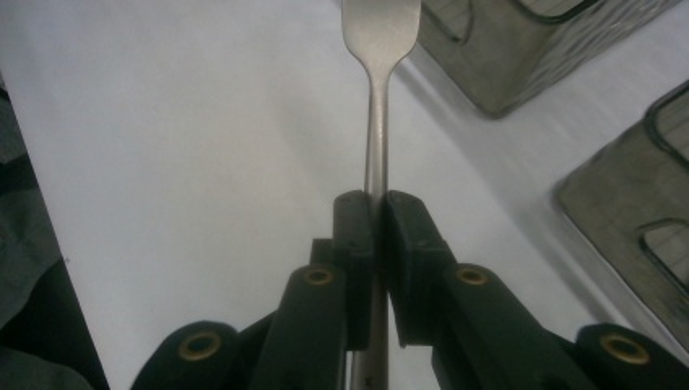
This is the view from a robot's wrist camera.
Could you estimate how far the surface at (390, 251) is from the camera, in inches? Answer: 3.5in.
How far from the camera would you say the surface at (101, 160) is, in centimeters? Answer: 22.6cm.
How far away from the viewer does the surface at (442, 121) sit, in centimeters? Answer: 20.4cm.
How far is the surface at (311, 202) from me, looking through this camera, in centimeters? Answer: 20.1cm.
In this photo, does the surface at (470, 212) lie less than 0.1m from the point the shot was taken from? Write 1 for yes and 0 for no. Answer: 0
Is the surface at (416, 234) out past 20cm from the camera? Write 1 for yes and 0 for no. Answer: 0
